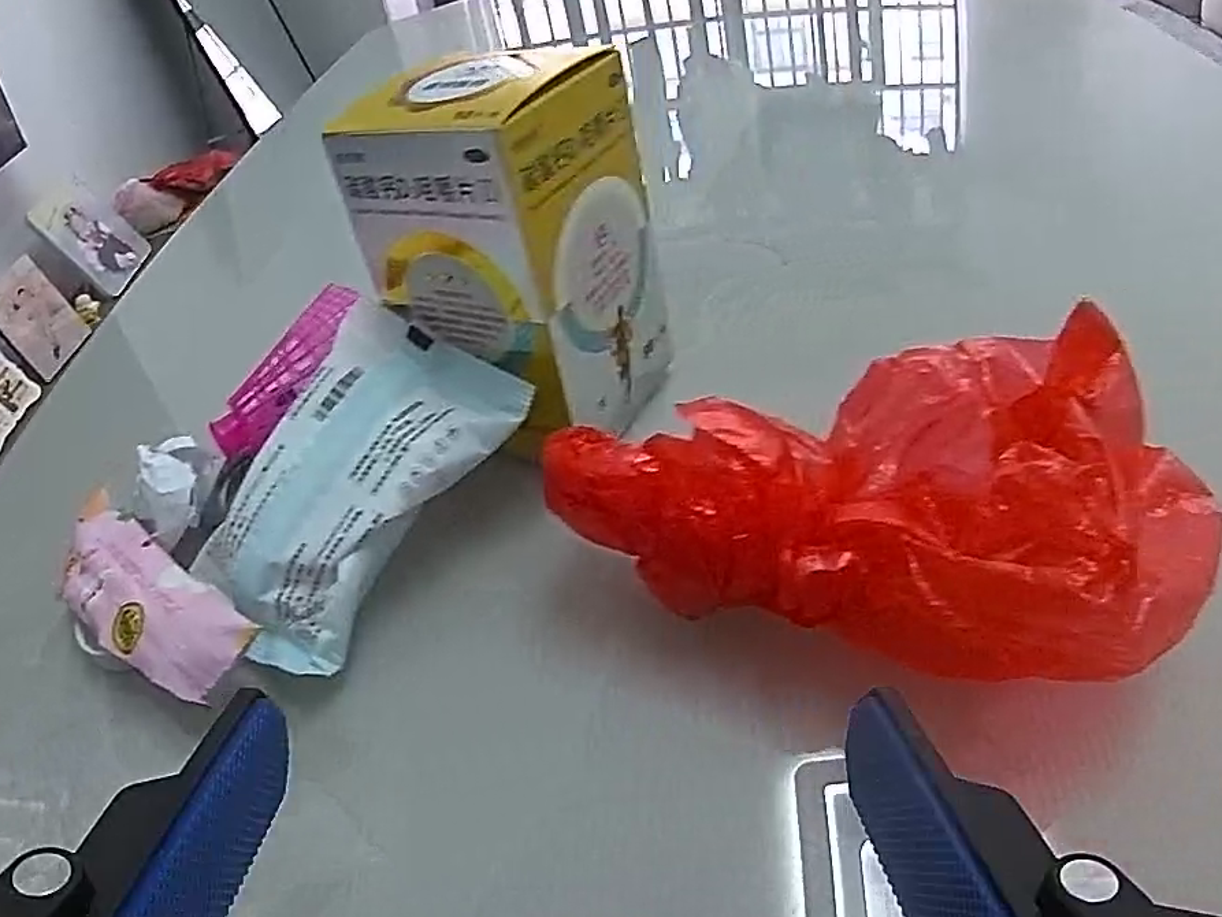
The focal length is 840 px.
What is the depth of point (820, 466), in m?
0.18
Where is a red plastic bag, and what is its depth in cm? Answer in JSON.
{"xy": [984, 515], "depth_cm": 15.5}
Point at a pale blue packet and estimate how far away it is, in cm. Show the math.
Position in the image: (398, 416)
Opposite edges: (248, 657), (448, 347)
Size in pixels = sqrt((448 - 248)^2 + (657 - 347)^2) = 369 px
Actual size: about 10.9 cm
Distance = focal length * actual size / size in pixels = 840 * 10.9 / 369 = 24.8 cm
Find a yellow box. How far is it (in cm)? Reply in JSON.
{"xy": [490, 182], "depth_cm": 19.9}
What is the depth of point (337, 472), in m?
0.23
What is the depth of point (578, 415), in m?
0.25
